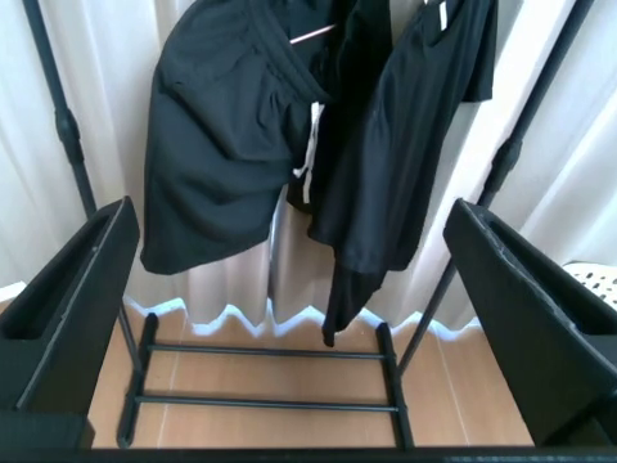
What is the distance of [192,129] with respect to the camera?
489 millimetres

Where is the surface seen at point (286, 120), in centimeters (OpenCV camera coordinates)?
(-3.2, -15.2, 57.2)

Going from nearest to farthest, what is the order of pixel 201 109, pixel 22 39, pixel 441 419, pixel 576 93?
pixel 201 109, pixel 22 39, pixel 576 93, pixel 441 419

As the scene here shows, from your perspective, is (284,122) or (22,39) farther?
(22,39)

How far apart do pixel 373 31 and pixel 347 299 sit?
445 mm

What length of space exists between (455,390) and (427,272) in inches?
14.47

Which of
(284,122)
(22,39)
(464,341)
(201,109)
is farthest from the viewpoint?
(464,341)

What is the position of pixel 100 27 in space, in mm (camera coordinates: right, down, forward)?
(-368, -362, 707)

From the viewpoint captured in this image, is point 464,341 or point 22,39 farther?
point 464,341

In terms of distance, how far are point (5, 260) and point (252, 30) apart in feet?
3.901

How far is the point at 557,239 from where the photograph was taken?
117.0 cm

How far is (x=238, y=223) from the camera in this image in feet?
2.238

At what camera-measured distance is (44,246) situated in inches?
45.91

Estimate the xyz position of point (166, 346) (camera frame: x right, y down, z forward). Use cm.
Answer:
(-44.1, 35.7, 126.4)

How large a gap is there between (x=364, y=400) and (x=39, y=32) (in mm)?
1155

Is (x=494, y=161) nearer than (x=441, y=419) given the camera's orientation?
Yes

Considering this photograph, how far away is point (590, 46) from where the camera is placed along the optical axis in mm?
824

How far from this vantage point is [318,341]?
1361 mm

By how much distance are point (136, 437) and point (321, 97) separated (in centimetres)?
100.1

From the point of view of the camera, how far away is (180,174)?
1.721ft

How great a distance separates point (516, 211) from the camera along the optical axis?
106.9cm

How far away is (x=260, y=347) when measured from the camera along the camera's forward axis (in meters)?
1.306

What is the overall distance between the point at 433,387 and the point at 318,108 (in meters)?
1.011
